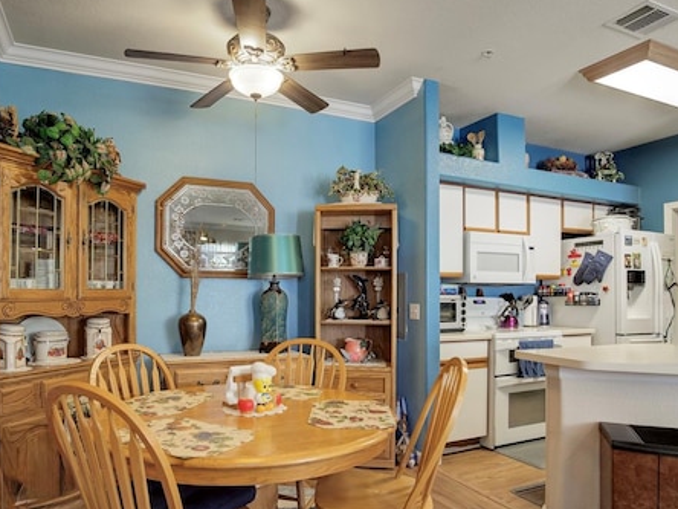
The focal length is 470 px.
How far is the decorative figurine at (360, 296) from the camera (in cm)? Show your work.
Edge pixels: (359, 275), (360, 318)
Actual size ≈ 32.2 cm
Size in pixels = sqrt((360 - 359)^2 + (318 - 275)^2) = 43 px
Depth = focal length * actual size / size in pixels = 470 * 32.2 / 43 = 352.0 cm
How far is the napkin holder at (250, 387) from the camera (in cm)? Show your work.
Edge pixels: (224, 394), (274, 394)
Actual size ≈ 18.8 cm
Size in pixels = 274 - 224 = 50 px
Depth = focal length * actual size / size in pixels = 470 * 18.8 / 50 = 176.7 cm
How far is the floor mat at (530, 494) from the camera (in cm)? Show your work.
Edge pixels: (512, 492), (544, 492)
Actual size ≈ 19.5 cm
Size in pixels = 544 - 512 = 32 px
Depth = focal length * actual size / size in pixels = 470 * 19.5 / 32 = 286.4 cm
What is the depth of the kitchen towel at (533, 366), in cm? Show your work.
Edge pixels: (535, 339), (535, 378)
Actual size ≈ 30.0 cm
Size in pixels = 378 - 339 = 39 px
Depth = focal length * actual size / size in pixels = 470 * 30.0 / 39 = 361.5 cm
